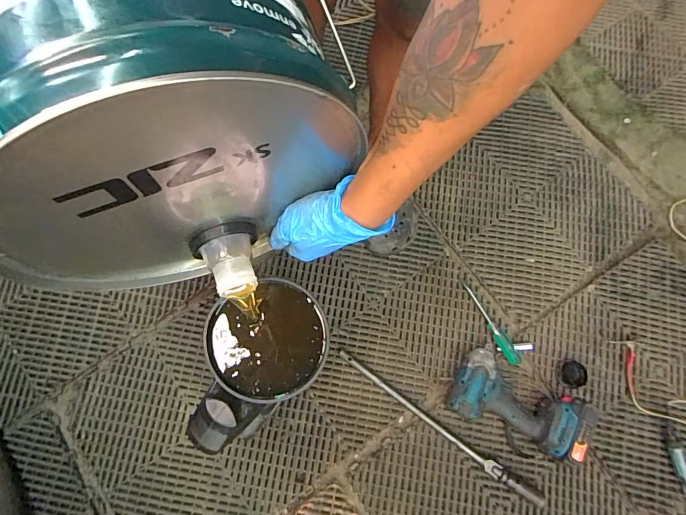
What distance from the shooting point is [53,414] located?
754 mm

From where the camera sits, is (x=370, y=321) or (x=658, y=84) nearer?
(x=370, y=321)

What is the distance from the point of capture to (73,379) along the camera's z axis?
0.77 m

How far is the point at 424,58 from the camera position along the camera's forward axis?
0.26 m

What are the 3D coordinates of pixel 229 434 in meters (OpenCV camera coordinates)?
(-0.143, 0.222, 0.509)

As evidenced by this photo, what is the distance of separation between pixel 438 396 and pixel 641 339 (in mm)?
428

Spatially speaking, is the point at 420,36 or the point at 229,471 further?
the point at 229,471

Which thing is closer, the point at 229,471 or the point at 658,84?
the point at 229,471

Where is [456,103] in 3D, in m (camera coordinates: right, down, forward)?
(0.070, -0.096, 0.252)

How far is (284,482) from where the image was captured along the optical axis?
0.75 m

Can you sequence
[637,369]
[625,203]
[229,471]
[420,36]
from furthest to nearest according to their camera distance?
[625,203], [637,369], [229,471], [420,36]

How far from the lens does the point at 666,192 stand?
3.172 feet

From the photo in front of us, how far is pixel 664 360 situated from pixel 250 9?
973mm

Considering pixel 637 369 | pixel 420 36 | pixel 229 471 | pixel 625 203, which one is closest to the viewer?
pixel 420 36

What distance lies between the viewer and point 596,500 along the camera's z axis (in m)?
0.78

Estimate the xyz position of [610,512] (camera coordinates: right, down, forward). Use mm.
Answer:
(479, 457, 770)

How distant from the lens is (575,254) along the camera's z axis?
887mm

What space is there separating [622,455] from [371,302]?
1.775 feet

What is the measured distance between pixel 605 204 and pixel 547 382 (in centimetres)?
41.9

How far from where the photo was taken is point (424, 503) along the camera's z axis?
0.76 m

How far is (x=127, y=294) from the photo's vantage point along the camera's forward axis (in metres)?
0.81

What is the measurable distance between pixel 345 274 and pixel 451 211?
27.6 centimetres

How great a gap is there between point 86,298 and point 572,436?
932 millimetres
